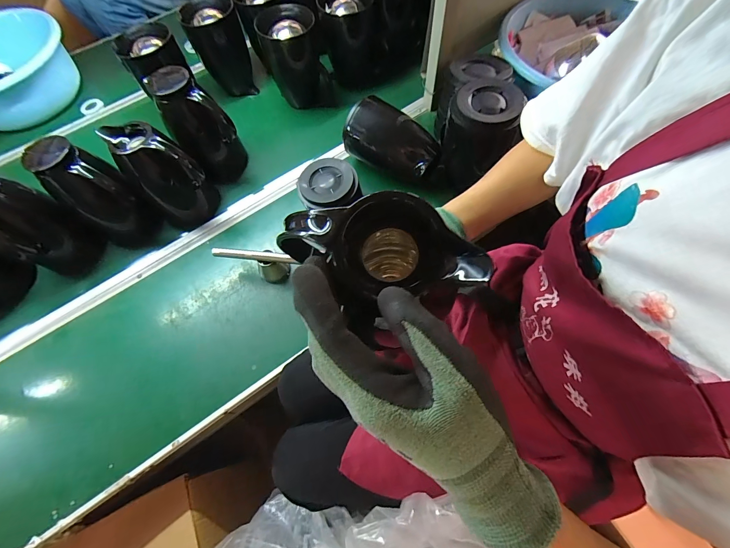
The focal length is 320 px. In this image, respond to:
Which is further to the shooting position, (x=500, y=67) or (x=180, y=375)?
(x=500, y=67)

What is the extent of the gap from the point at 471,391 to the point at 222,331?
1.858ft

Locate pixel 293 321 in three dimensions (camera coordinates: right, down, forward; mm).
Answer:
(-137, 89, 606)

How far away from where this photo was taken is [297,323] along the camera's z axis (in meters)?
0.604

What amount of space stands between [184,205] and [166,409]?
40.3 cm

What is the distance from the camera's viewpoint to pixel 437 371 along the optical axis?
0.161 metres

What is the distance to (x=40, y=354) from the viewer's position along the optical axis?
0.622m

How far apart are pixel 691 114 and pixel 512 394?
0.329 metres

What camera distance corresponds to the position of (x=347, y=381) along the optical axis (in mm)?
169

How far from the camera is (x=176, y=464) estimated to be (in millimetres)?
721

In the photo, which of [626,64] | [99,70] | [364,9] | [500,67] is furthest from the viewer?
[99,70]

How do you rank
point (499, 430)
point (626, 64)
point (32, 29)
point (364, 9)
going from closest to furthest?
point (499, 430) < point (626, 64) < point (364, 9) < point (32, 29)

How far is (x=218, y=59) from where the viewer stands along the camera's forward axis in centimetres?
77.9

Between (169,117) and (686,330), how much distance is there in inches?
32.26

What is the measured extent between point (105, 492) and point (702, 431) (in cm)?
73.4

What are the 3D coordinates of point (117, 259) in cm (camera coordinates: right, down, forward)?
(-54.6, -3.3, 70.3)

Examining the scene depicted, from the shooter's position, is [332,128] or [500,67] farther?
[332,128]

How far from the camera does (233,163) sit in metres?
0.774

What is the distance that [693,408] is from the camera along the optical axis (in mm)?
181

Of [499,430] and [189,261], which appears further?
[189,261]

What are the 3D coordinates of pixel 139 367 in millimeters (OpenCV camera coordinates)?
(-430, 178, 609)

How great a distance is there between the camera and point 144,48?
2.339 feet

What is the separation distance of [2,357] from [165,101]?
0.586m
